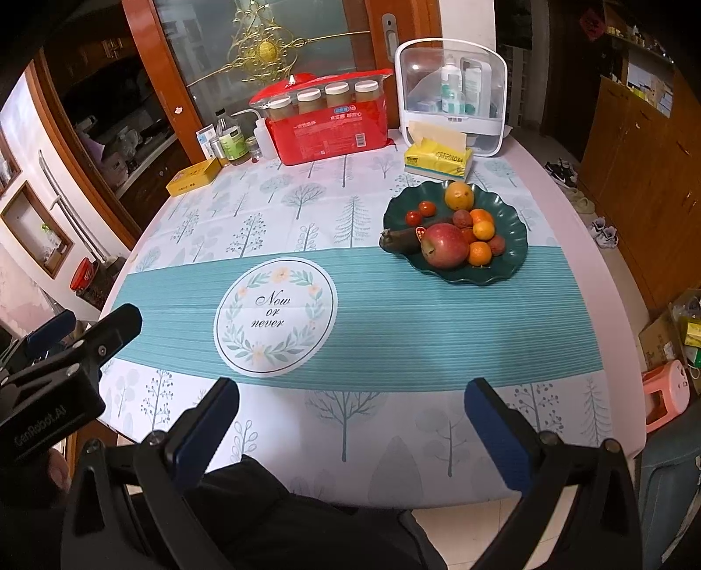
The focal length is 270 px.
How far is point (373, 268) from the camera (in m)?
0.40
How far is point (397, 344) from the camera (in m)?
0.33
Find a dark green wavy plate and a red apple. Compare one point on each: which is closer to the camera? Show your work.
Dark green wavy plate: pixel (507, 222), depth: about 39.5 cm
Red apple: pixel (444, 246), depth: about 32.9 cm
Depths: 32.9 < 39.5
Closer: red apple
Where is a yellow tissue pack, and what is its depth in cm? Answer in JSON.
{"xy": [427, 157], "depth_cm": 47.9}
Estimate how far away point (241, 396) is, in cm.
32.5
